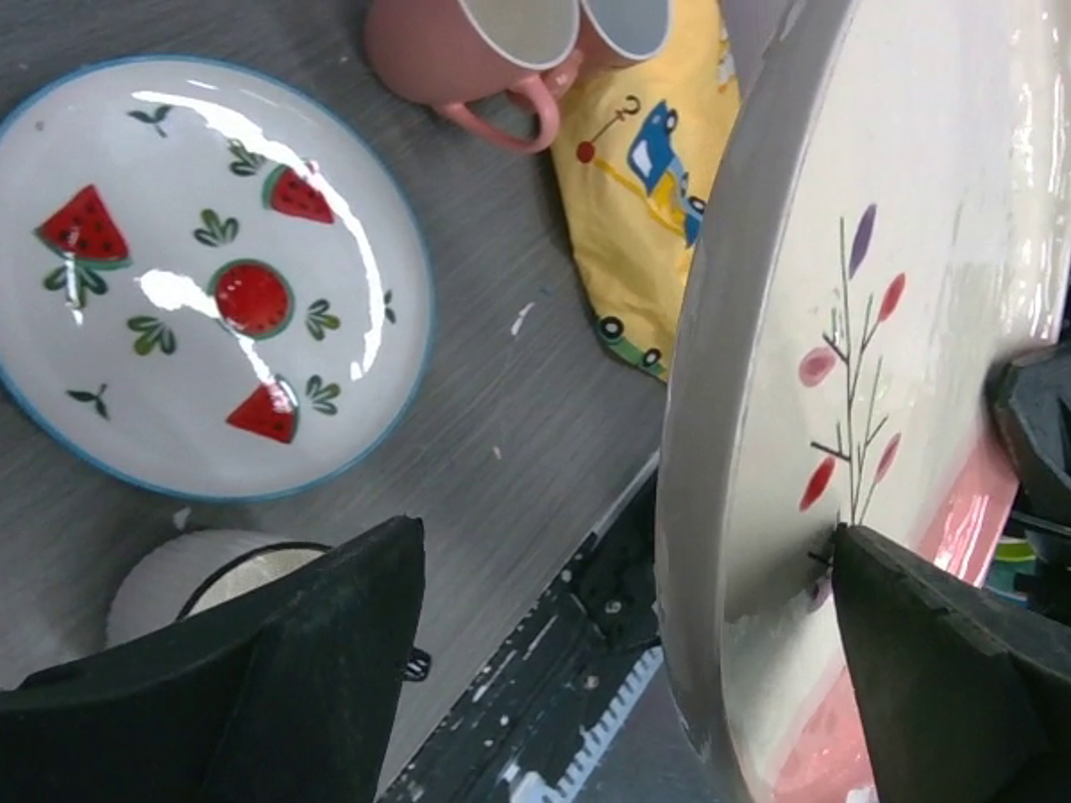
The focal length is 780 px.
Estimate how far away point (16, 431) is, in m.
0.317
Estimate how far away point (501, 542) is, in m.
0.497
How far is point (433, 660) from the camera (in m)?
0.460
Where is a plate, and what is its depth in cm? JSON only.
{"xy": [204, 308], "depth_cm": 36.5}
